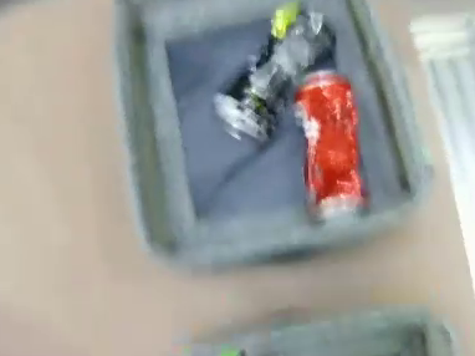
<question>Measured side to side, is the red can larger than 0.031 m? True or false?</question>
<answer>True</answer>
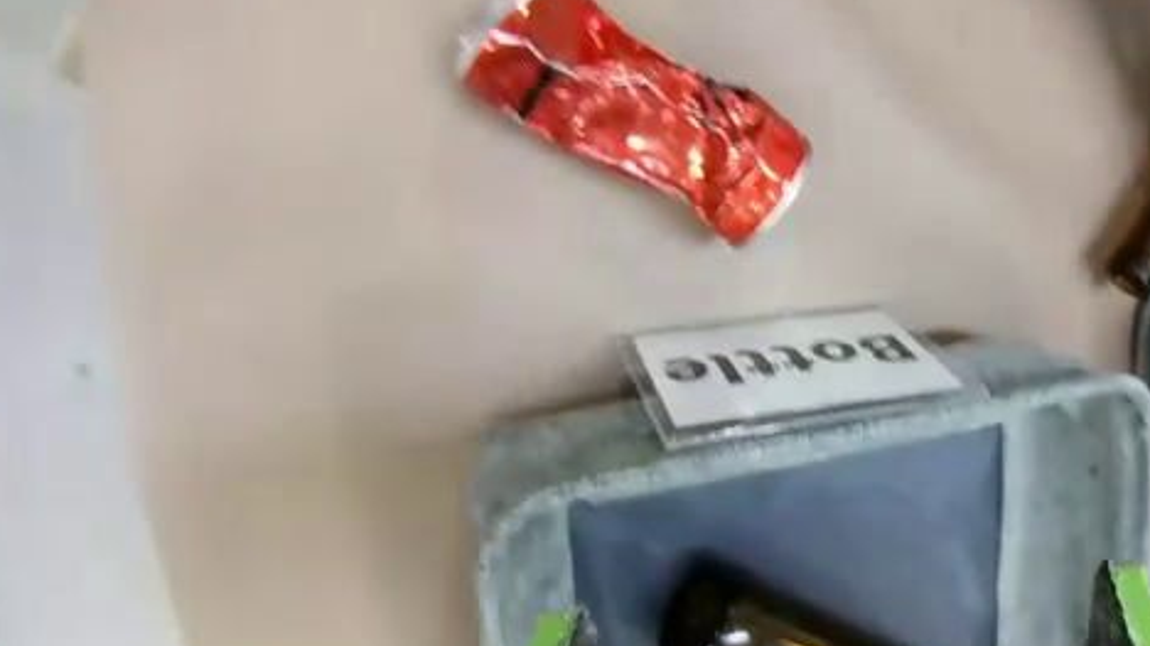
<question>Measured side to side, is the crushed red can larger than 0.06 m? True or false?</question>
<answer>False</answer>
